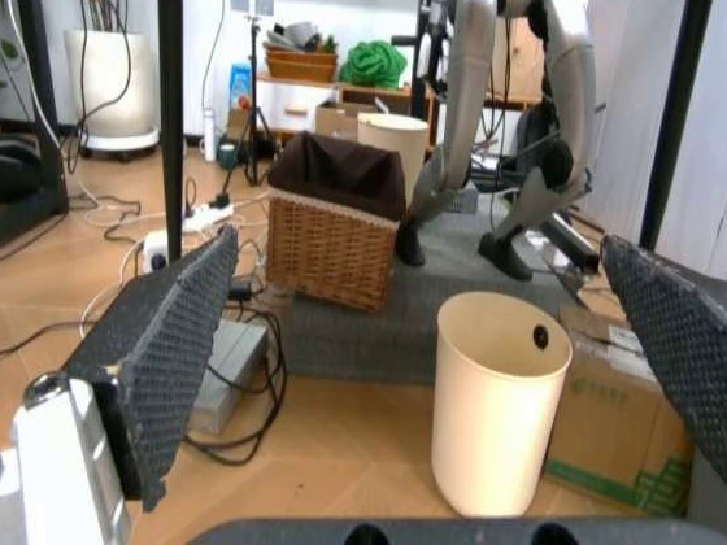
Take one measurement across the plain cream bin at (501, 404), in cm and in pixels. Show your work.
Physical size ≈ 19.8 cm
Edges: (434, 402), (556, 407)
Size in pixels = √((556 − 434)² + (407 − 402)²) = 122 px
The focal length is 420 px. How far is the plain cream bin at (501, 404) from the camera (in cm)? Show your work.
Depth = focal length × physical size ÷ size in pixels = 420 × 19.8 ÷ 122 = 68.2 cm
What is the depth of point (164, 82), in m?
0.908
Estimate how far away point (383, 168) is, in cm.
134.6
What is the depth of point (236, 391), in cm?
90.9
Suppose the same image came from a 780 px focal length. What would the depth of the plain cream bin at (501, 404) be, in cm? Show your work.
Depth = focal length × physical size ÷ size in pixels = 780 × 19.8 ÷ 122 = 126.6 cm
